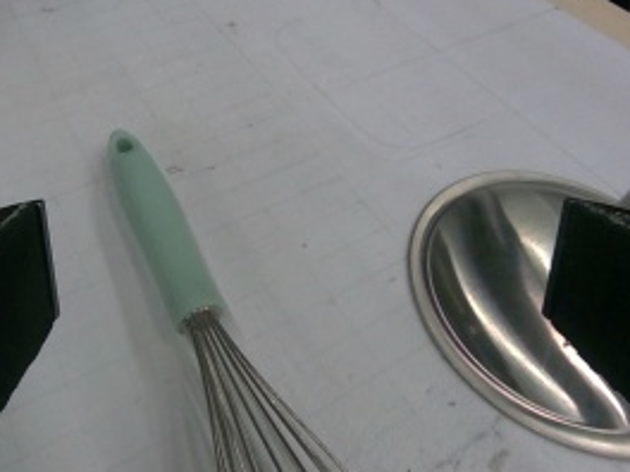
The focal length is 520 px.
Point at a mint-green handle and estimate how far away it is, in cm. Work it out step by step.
Position in the image: (153, 213)
Edges: (137, 235), (183, 215)
Span in the image = sqrt((183 - 137)**2 + (235 - 215)**2) = 50 px
Actual span ~ 2.3 cm
Distance = focal length * actual span / span in the image = 520 * 2.3 / 50 = 23.9 cm
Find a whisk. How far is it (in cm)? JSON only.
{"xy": [270, 451], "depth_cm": 19.6}
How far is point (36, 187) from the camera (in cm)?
27.5
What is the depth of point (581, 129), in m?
0.317
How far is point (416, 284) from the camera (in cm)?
24.2
